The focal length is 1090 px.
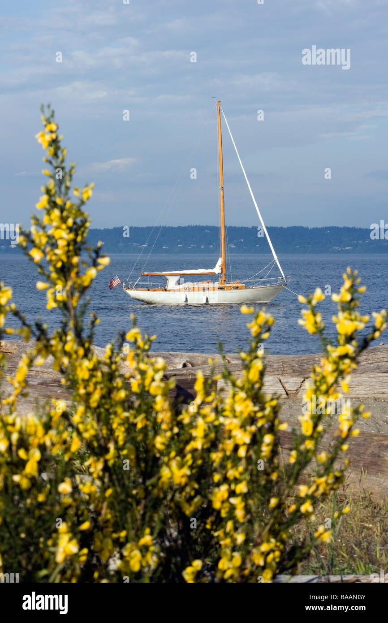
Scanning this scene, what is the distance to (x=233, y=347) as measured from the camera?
6831 centimetres

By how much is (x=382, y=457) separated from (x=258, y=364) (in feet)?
19.7

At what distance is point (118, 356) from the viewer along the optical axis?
23.1 ft

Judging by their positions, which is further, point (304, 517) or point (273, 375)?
point (273, 375)

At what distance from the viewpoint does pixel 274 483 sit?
243 inches

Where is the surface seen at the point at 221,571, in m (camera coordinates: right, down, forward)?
(0.14, 1.36, 5.73)

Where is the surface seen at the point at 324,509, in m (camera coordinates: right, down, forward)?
(1.32, 2.00, 11.09)

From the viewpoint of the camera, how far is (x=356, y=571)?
8430 mm

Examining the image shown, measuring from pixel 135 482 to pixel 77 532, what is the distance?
530 mm

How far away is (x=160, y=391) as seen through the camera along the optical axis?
18.4 feet

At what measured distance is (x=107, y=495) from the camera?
18.5 feet

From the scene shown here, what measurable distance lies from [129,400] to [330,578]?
212cm

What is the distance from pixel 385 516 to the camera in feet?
35.1

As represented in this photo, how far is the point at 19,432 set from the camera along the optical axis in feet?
16.7

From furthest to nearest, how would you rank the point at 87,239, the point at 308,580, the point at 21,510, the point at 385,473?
the point at 385,473
the point at 308,580
the point at 87,239
the point at 21,510

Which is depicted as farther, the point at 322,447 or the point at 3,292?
the point at 322,447

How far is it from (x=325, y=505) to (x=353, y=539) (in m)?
1.20

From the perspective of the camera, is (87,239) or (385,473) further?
(385,473)

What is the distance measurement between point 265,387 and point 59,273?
13.6 m

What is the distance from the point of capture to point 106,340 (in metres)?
72.6

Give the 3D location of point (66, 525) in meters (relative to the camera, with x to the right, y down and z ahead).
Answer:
(-0.59, 0.98, 5.05)

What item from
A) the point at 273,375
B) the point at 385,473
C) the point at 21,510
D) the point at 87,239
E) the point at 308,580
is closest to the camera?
the point at 21,510
